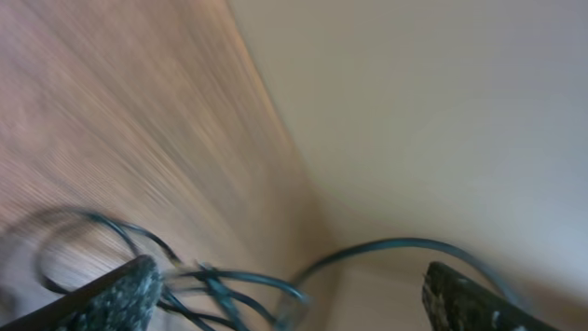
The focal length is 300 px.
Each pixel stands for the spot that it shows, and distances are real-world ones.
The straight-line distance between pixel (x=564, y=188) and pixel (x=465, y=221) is 196 mm.
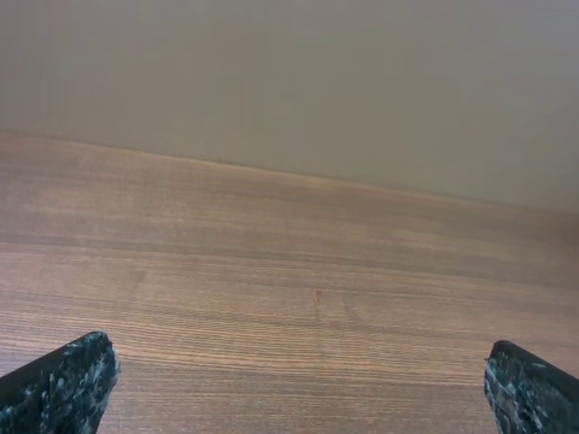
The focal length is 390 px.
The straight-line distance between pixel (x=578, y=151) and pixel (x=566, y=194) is 83 mm.
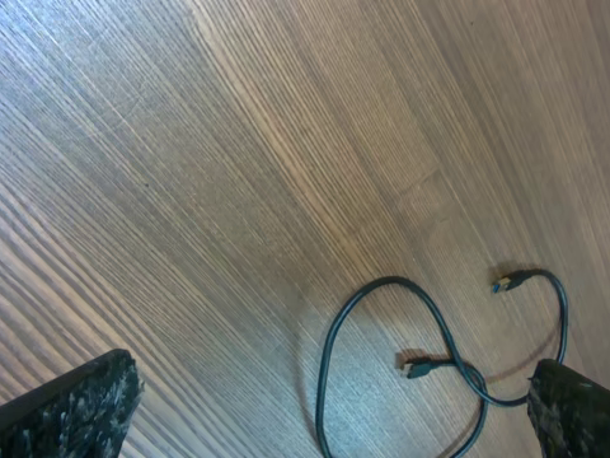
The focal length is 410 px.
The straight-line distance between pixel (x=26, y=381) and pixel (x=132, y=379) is 188 mm.
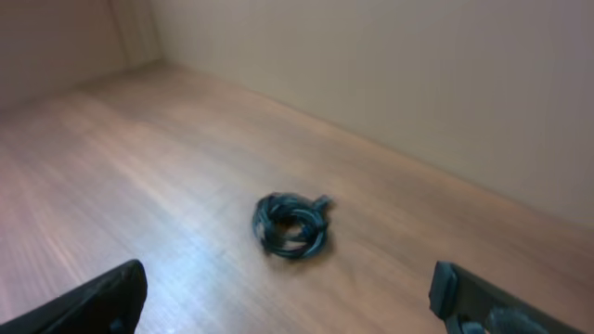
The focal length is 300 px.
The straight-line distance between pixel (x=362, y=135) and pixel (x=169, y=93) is 520 mm.
